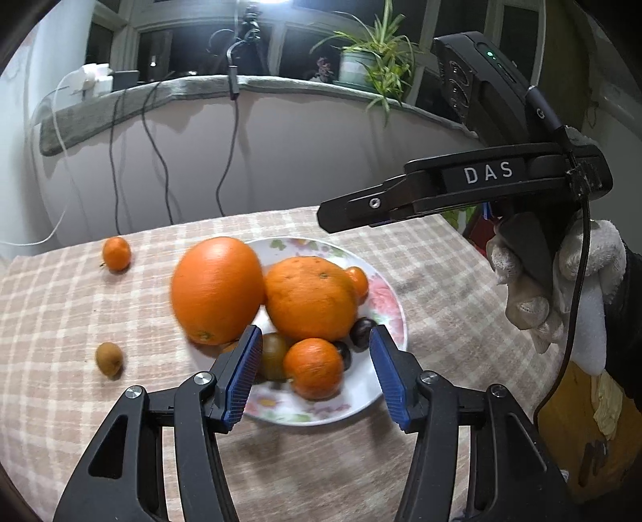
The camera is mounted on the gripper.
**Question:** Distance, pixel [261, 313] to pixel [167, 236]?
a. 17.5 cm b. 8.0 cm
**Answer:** a. 17.5 cm

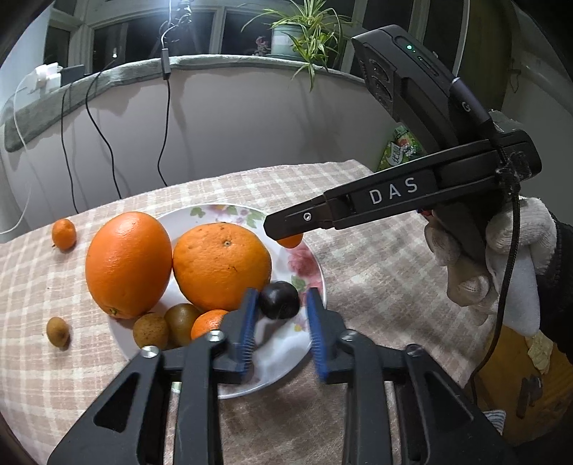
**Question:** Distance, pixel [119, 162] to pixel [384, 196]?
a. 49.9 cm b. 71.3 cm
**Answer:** a. 49.9 cm

